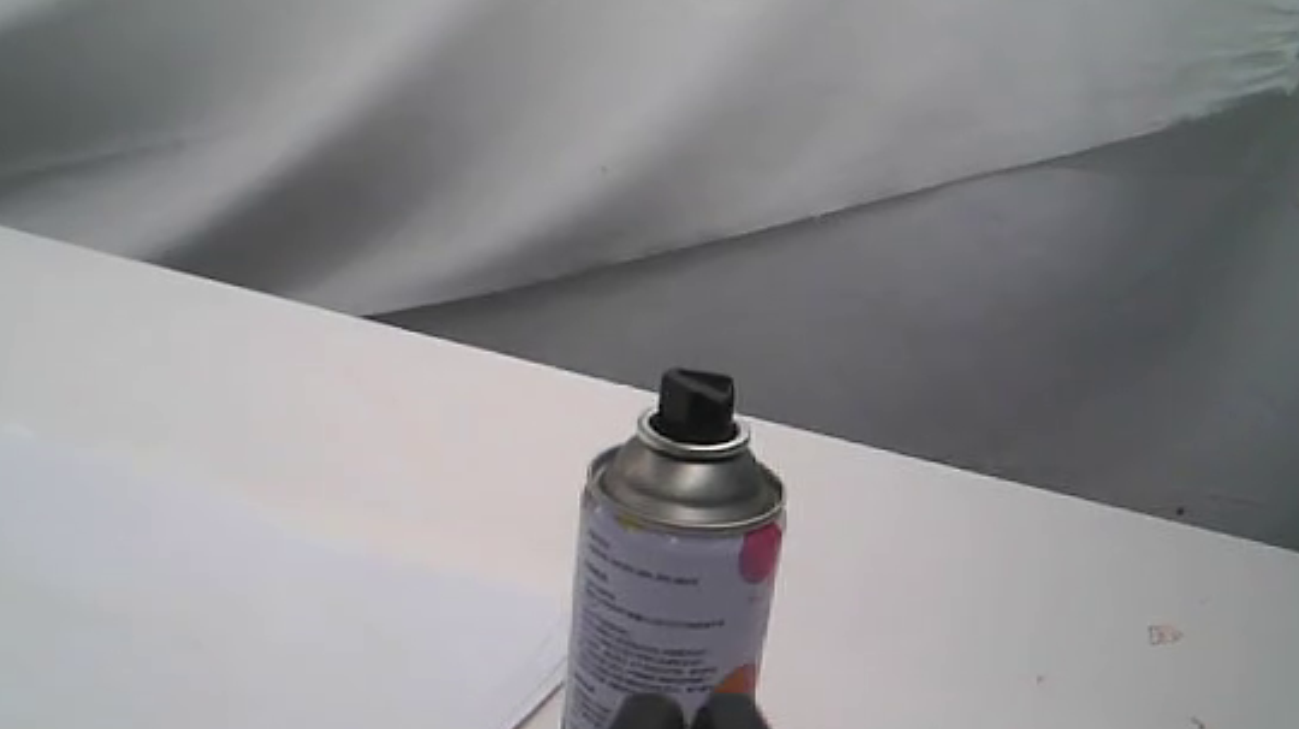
1. Wider than 0.009 m? I mean the black nozzle.
yes
2. Measure the straight-line distance from the spray can at pixel column 679, row 504 to the paper at pixel column 171, row 703.
about 0.218 m
3. Guess how far the black nozzle is from the lens.
about 0.321 m
